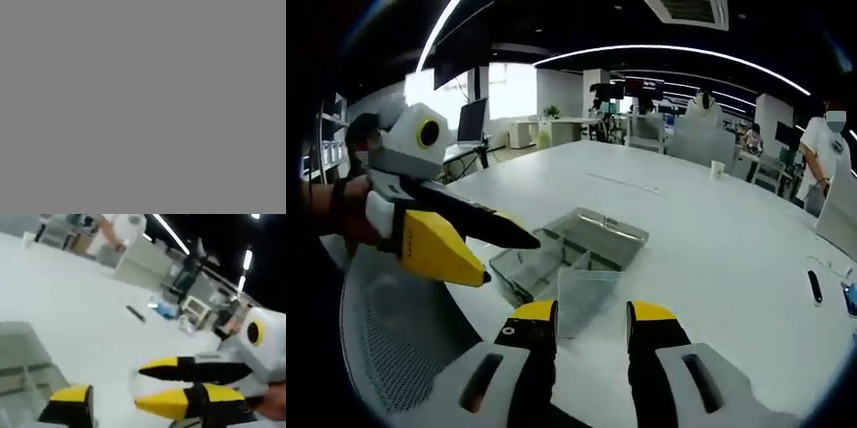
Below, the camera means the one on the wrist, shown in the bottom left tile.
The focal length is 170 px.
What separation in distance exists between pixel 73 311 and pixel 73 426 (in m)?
0.458

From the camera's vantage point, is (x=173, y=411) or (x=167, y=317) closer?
(x=173, y=411)

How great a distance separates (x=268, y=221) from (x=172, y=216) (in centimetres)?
285.5

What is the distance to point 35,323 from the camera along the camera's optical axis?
33.0cm

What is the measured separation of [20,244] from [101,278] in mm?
534

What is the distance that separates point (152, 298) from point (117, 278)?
0.292m

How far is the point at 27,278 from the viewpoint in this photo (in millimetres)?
460

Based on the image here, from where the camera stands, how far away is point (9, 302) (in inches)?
12.46

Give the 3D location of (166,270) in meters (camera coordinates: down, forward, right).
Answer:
(-0.507, 1.626, 0.238)

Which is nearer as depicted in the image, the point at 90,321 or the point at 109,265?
the point at 90,321

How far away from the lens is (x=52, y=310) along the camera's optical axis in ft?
1.352

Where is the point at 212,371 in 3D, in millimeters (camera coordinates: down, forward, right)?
(61, 185, 84)

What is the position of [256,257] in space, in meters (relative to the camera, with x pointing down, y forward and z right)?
(-1.625, 3.457, 2.942)

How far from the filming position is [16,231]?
806 millimetres

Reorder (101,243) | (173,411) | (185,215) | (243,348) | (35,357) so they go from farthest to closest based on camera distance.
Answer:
(185,215) > (101,243) > (35,357) > (243,348) > (173,411)

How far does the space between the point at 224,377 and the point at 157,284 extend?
1541 millimetres

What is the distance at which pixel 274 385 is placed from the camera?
0.135 m

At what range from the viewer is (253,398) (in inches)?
5.34

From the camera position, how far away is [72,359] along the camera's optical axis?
0.319m

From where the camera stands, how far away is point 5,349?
0.671ft

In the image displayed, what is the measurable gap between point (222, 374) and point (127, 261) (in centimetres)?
110.3

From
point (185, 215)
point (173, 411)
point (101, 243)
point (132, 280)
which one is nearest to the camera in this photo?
point (173, 411)

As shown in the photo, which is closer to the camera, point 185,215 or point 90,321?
point 90,321
